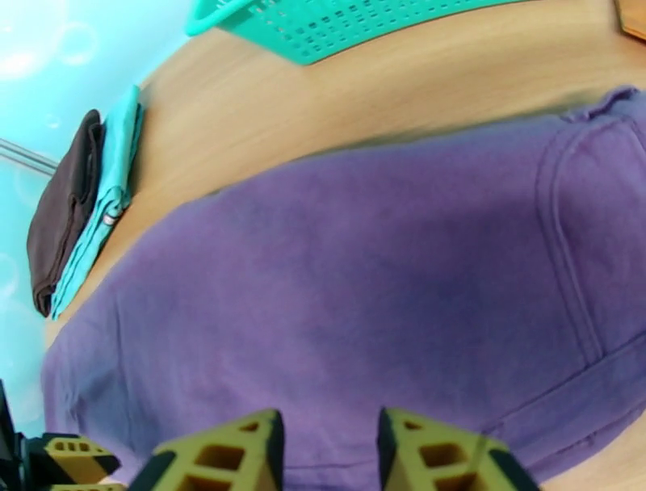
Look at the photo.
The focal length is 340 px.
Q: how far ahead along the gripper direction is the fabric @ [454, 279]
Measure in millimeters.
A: Roughly 70 mm ahead of the tips.
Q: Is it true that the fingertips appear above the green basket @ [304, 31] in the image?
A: No.
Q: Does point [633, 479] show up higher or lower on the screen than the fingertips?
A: In the camera image, point [633, 479] appears lower than the fingertips.
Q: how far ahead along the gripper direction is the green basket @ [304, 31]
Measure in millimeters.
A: Roughly 194 mm ahead of the tips.
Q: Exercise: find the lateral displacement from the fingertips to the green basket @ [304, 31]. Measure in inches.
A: Should be 0.9 in to the left.
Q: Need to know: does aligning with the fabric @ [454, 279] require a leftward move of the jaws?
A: No
